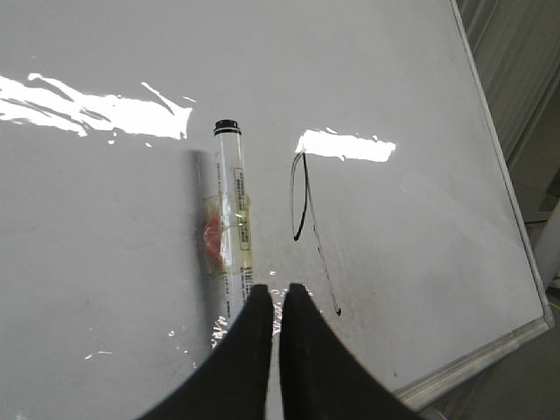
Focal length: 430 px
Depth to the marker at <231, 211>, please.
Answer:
Roughly 22 centimetres
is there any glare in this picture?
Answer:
yes, there are bright white reflections on the pale surface near the top left and the upper middle.
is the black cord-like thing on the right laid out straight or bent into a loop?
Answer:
it's bent into a narrow loop at the top, with one end trailing down.
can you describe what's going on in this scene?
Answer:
a pale, shiny surface holds a white tube-shaped item with a black end and some printing along its side, next to a thin black looped cord-like piece. dark gripper fingers poke in from the bottom, and the area past the surface's edge on the right is dim.
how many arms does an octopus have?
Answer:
eight arms
